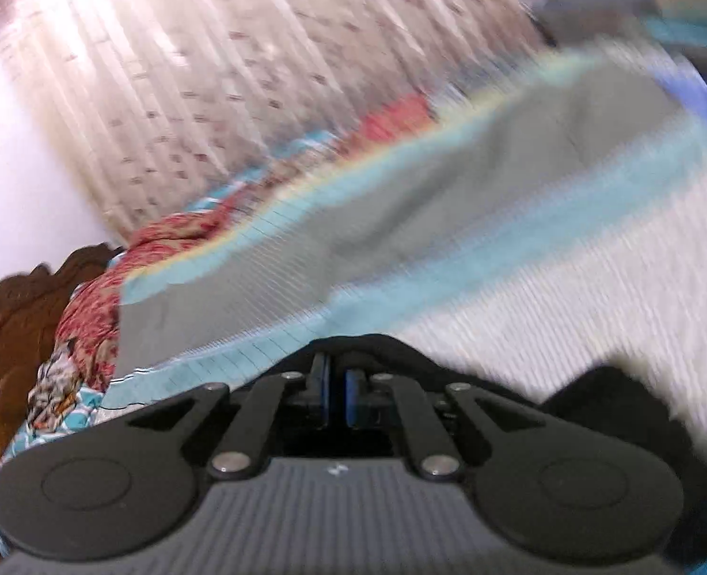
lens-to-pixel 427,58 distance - 106.0 centimetres.
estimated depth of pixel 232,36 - 99.3 centimetres.
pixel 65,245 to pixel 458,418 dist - 163.1 centimetres.
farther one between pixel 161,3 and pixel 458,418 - Pixel 161,3.
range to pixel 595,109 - 45.0 centimetres.
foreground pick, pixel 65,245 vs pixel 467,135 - Pixel 467,135.
